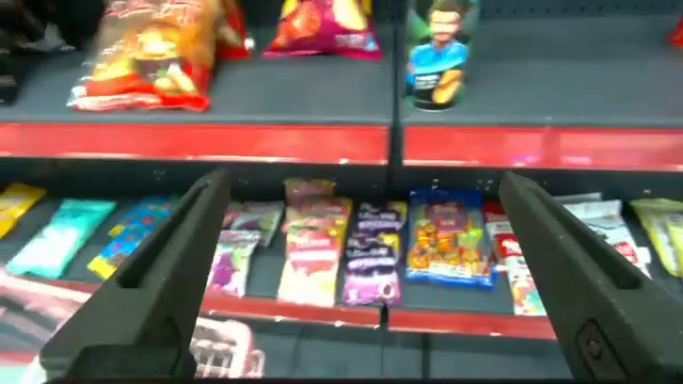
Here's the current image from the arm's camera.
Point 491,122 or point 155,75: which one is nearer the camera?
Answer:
point 491,122
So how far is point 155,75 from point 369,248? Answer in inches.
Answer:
19.6 inches
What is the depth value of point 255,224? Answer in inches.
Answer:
31.9 inches
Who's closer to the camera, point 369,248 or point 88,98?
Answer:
point 88,98
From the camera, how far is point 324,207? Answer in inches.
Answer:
32.3 inches
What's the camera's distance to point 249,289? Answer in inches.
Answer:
27.8 inches
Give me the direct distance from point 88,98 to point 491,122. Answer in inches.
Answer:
18.9 inches
